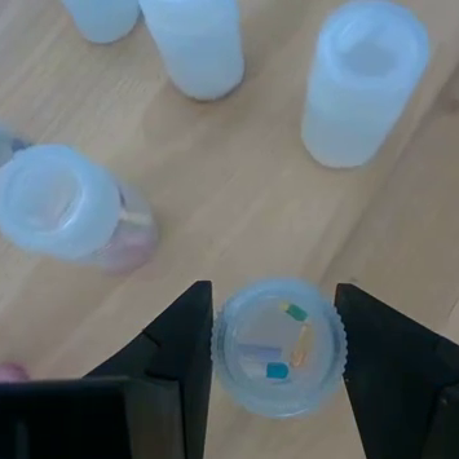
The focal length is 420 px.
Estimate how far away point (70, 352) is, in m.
0.171
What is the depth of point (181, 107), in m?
0.187
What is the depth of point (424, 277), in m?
0.208
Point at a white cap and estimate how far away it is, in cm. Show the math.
Pixel: (57, 199)
Endpoints: (44, 252), (70, 149)
Span in the image = sqrt((70 - 44)^2 + (252 - 149)^2) = 106 px
Actual span: about 3.1 cm
Distance from the camera = focal length * actual span / span in the image = 420 * 3.1 / 106 = 12.3 cm
